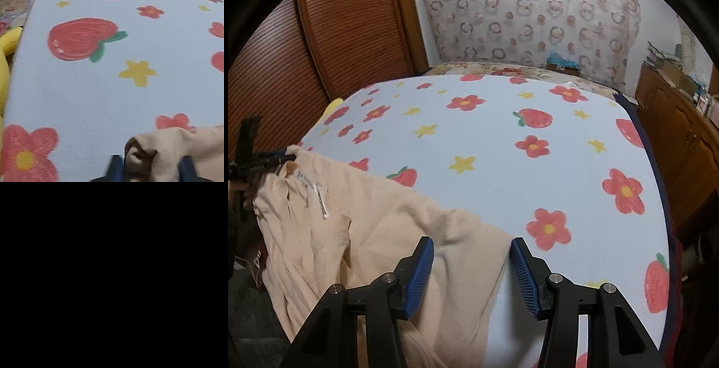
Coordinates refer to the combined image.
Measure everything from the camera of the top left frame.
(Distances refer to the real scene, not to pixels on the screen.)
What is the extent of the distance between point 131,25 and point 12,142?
15.7cm

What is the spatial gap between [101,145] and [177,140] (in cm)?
4.6

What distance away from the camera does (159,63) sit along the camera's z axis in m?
0.175

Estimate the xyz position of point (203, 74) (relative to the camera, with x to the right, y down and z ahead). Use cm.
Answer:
(7.6, -1.5, 16.9)

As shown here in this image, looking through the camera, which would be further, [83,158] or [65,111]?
[65,111]

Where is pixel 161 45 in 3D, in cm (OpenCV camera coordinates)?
(4.5, -4.3, 19.2)

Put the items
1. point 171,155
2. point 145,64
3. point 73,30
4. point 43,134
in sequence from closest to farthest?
point 171,155 < point 43,134 < point 145,64 < point 73,30

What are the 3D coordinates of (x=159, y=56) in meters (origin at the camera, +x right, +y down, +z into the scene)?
(0.040, -0.031, 0.182)

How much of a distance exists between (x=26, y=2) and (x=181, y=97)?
822mm

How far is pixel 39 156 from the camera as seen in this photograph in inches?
4.86

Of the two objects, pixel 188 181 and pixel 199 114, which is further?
pixel 199 114

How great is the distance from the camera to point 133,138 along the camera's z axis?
11.3 cm

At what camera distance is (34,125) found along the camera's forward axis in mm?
138

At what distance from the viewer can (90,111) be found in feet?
0.479

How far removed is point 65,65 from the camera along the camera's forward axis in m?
0.177

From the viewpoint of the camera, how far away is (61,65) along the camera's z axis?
0.177 metres

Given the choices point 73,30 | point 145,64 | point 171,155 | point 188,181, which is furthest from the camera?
point 73,30

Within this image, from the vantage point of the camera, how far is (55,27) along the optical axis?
0.219 m

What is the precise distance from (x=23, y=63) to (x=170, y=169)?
0.494 ft

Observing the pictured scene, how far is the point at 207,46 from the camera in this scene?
19.8 centimetres

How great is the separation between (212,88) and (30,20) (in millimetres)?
209

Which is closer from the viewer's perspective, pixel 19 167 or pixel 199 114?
pixel 19 167

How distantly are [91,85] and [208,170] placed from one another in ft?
0.333
